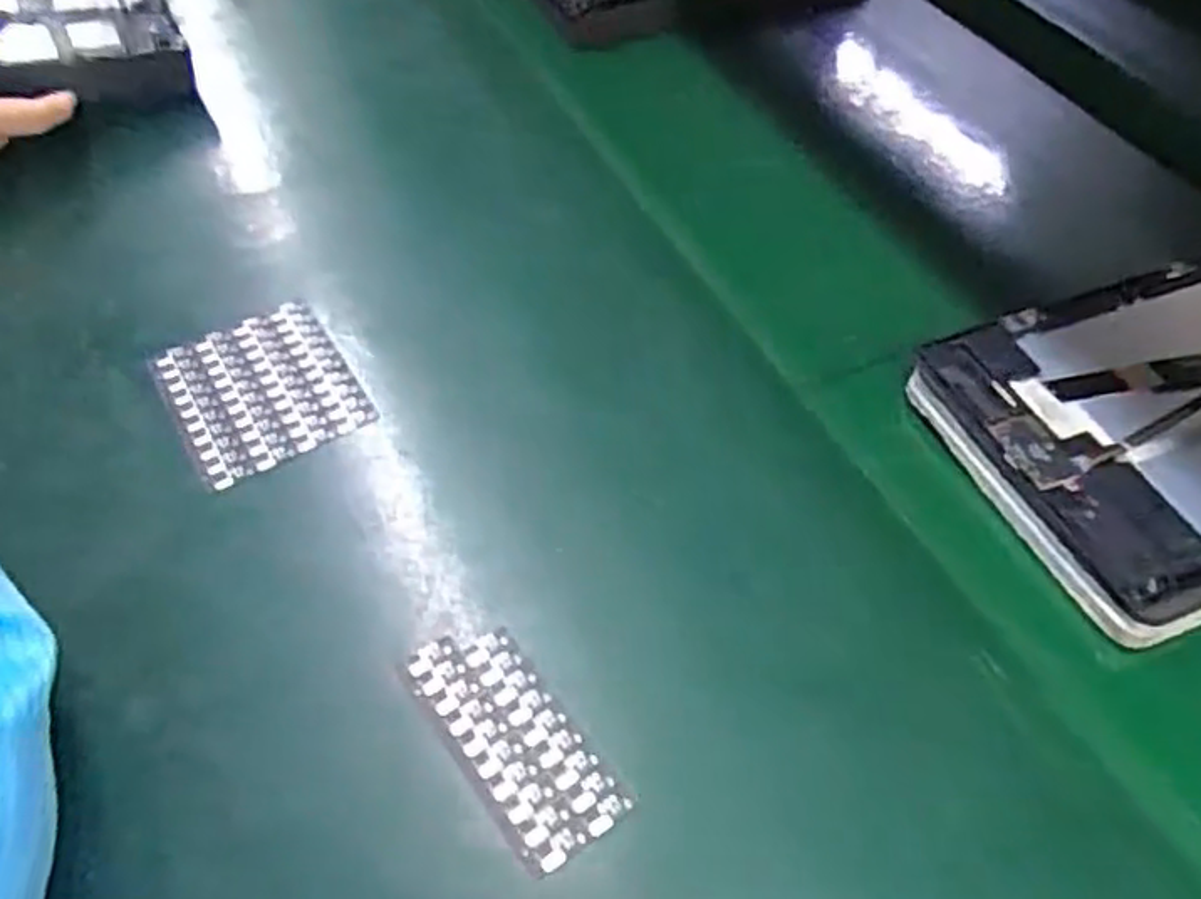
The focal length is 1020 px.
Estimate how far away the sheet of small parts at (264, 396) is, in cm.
48.8
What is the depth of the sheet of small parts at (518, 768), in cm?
37.6
